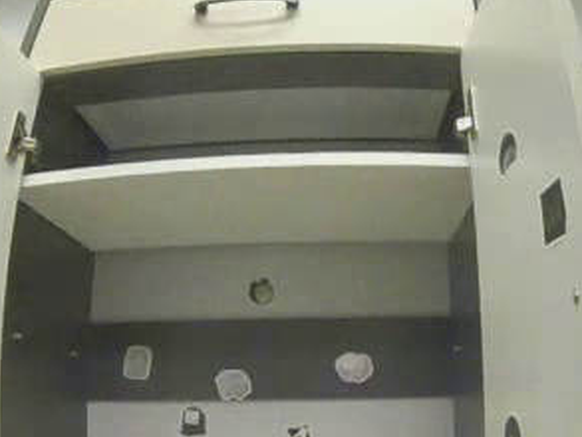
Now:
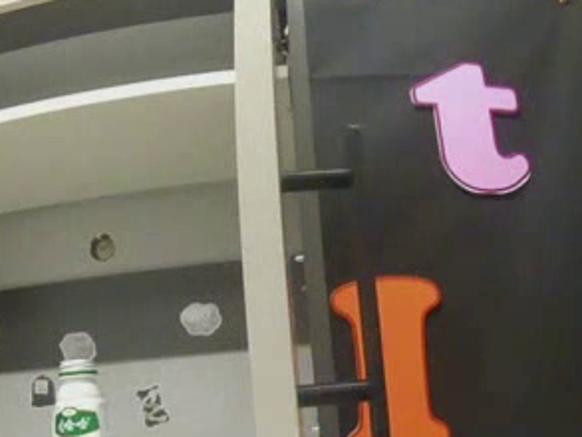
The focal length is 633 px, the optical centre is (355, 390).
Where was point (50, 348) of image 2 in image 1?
[204, 381]
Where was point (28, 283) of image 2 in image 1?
[183, 317]
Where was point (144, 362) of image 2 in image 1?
[295, 402]
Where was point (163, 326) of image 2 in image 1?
[317, 371]
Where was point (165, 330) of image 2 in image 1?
[319, 374]
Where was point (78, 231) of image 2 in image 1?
[237, 273]
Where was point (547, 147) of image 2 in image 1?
out of view
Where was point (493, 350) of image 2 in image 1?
out of view
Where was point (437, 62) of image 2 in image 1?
hidden
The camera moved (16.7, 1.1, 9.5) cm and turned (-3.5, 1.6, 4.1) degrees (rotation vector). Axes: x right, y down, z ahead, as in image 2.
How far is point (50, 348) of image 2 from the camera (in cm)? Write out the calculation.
In image 1: (204, 381)
Lens distortion: too large to triangulate
Depth ≈ 78.5 cm
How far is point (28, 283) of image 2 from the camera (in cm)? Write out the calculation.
In image 1: (183, 317)
Lens distortion: too large to triangulate
Depth ≈ 78.1 cm
